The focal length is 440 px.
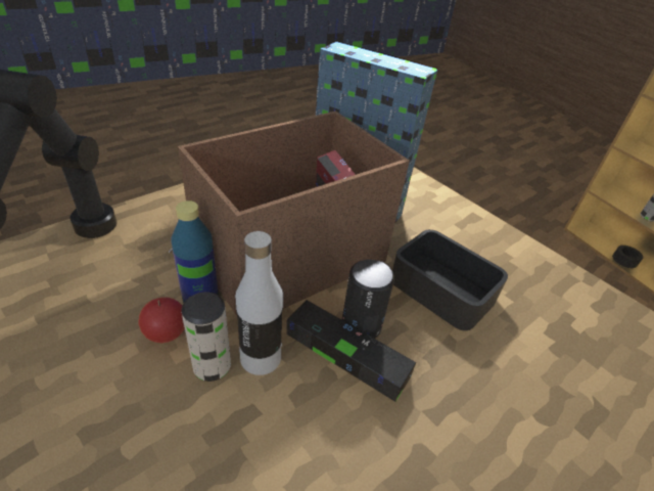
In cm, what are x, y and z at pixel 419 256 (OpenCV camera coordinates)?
(18.1, 2.1, 85.6)

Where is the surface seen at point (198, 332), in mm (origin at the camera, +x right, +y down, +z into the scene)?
(-158, 108, 545)

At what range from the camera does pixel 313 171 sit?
863 millimetres

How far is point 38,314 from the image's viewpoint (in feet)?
2.239

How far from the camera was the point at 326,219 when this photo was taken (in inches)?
26.06

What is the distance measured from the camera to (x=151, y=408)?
1.915 ft

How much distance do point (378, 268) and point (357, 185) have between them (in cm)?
12.7

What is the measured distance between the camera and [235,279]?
65.1cm

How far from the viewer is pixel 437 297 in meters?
0.730

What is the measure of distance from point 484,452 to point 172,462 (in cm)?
39.7

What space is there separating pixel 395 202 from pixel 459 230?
25.6 centimetres

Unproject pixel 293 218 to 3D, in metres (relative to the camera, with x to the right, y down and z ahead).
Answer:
(-0.046, -0.038, 0.618)

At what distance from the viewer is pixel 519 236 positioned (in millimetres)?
937

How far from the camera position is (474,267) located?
0.792 meters

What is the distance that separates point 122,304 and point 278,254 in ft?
0.923

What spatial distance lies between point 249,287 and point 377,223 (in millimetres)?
293

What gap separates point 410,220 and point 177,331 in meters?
0.534

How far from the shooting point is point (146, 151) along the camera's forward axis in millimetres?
2563
